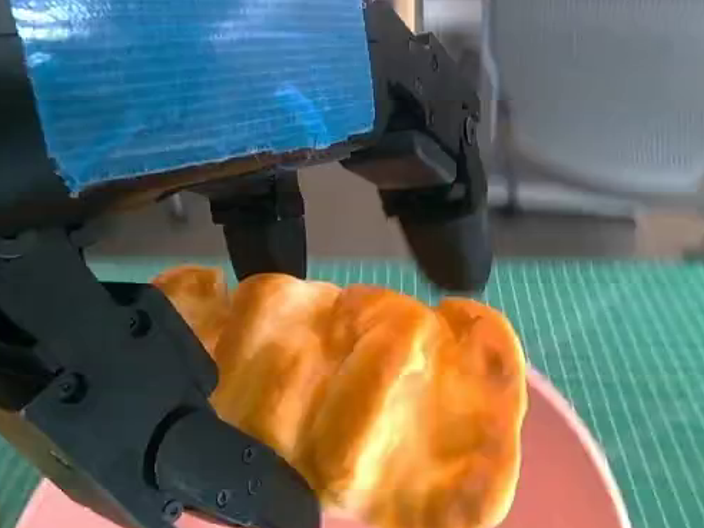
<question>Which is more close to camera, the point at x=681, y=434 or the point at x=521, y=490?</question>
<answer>The point at x=521, y=490</answer>
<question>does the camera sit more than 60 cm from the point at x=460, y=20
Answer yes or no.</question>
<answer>Yes</answer>
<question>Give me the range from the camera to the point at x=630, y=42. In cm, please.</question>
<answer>~77.8 cm</answer>
